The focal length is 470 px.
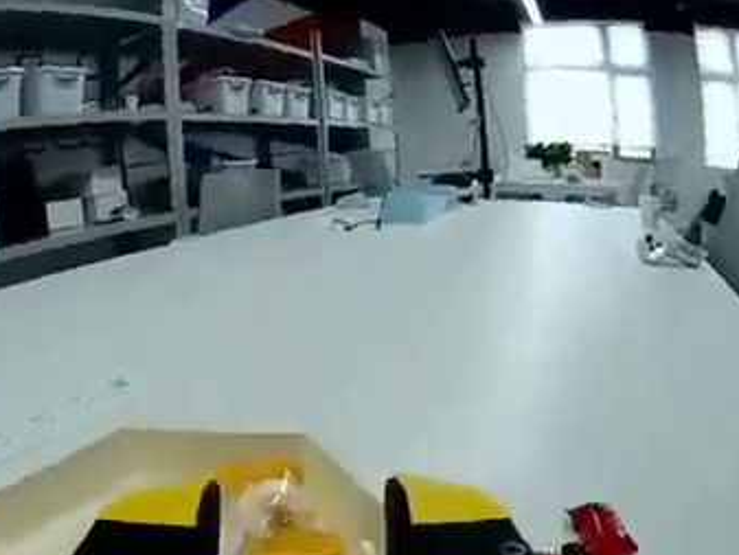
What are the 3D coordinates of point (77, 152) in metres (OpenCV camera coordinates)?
(-1.659, -0.737, 2.218)

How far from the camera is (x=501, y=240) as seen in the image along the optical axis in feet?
3.076

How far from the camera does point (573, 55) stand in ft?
15.429

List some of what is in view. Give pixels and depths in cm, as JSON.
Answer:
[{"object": "red candy", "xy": [601, 531], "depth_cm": 17.2}, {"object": "white table", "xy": [463, 341], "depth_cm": 44.1}, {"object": "cream container", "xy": [33, 505], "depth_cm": 16.7}]

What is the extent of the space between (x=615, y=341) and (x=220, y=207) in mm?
2283

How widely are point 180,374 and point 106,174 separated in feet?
7.276

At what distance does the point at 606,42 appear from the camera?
447.8cm

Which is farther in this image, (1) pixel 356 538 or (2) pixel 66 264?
(2) pixel 66 264

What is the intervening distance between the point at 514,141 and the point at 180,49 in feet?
13.128

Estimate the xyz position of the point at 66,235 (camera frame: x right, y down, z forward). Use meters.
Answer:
(-1.363, -0.193, 1.773)

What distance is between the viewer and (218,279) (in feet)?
2.319

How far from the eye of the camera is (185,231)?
2256mm

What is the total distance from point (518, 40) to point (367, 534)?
232.70 inches

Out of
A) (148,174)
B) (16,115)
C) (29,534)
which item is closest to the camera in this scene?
(29,534)

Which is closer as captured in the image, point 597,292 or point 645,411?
point 645,411

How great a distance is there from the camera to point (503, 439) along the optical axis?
0.278m

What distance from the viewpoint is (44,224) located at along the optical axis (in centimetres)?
187.9

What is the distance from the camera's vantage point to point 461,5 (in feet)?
15.042
